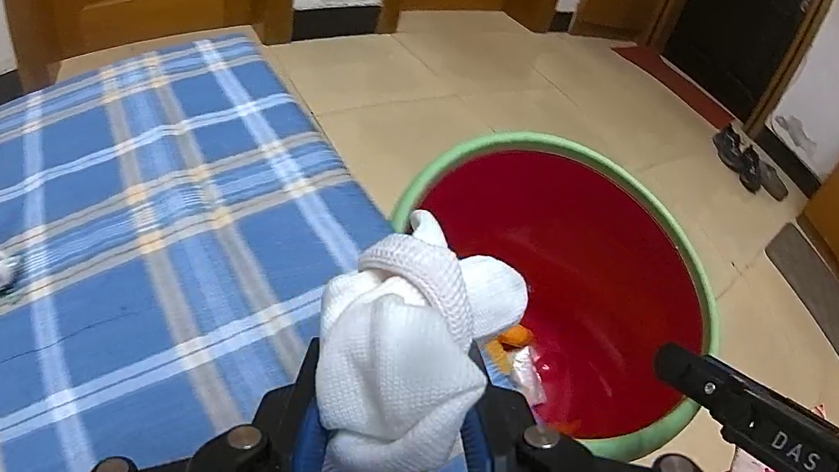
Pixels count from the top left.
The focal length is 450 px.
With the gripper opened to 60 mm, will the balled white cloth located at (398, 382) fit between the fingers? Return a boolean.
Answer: True
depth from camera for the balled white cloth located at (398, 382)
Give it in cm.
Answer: 8.6
